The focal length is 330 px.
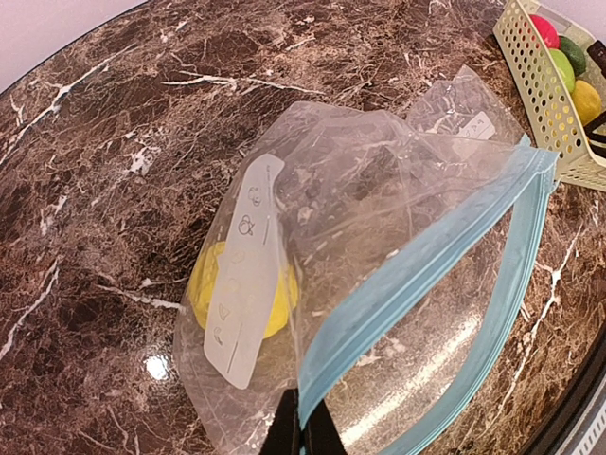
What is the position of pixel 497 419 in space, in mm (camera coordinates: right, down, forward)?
(195, 183, 233)

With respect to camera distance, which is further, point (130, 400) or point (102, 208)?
point (102, 208)

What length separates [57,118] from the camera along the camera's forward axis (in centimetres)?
28.0

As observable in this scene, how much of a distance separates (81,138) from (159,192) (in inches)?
4.61

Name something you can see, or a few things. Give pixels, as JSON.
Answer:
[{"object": "clear zip-top bag", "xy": [379, 190]}]

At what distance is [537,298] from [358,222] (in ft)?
0.706

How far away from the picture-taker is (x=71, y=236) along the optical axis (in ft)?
0.815

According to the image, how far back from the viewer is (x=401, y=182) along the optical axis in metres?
0.285

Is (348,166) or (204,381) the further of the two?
(348,166)

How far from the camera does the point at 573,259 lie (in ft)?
0.944

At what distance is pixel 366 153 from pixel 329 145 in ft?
0.119

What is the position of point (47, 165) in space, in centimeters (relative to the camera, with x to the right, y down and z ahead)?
(-25.6, -6.6, 26.5)

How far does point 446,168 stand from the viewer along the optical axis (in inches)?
11.27

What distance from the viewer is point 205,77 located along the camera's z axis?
0.305m

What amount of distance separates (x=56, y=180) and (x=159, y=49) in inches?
7.30

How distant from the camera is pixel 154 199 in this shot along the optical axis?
0.265 meters

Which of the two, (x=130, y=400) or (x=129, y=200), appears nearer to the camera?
(x=130, y=400)

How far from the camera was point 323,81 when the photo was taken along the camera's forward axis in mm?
316
